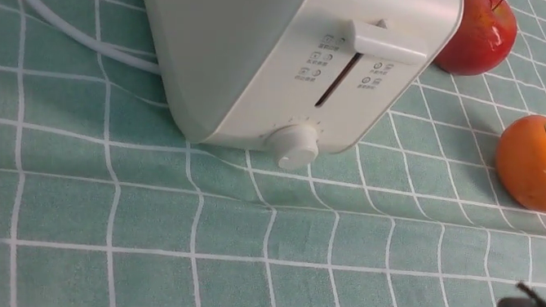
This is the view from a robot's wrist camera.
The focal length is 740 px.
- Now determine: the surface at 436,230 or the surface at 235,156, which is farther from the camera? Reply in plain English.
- Comparing the surface at 235,156 and the surface at 436,230, the more distant object is the surface at 436,230.
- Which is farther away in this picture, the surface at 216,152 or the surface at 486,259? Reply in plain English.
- In this photo, of the surface at 216,152 and the surface at 486,259, the more distant one is the surface at 486,259.
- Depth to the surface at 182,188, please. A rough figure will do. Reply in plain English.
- Looking through the camera, the surface at 182,188 is about 43 cm away.
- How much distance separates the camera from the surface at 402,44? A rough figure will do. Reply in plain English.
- The surface at 402,44 sits 38 cm from the camera.
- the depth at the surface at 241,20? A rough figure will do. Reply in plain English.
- Seen from the camera, the surface at 241,20 lies at a depth of 39 cm.
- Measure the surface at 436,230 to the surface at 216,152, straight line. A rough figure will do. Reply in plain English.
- Measured point to point, the surface at 436,230 and the surface at 216,152 are 19 cm apart.
